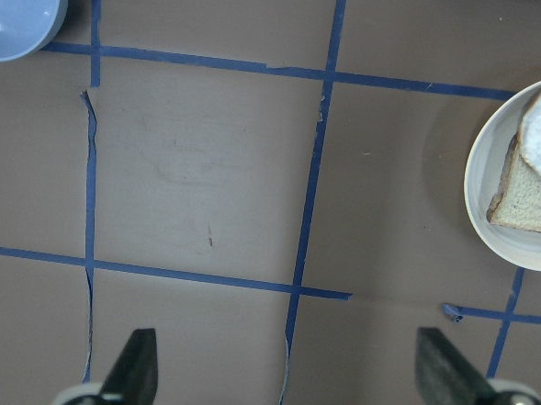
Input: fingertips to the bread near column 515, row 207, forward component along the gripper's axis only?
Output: 27.2 cm
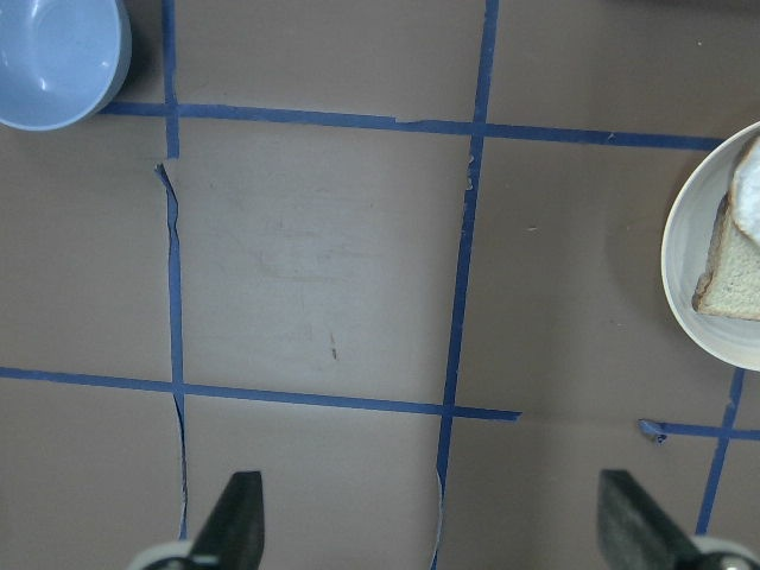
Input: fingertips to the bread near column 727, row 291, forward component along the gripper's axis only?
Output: 27.0 cm
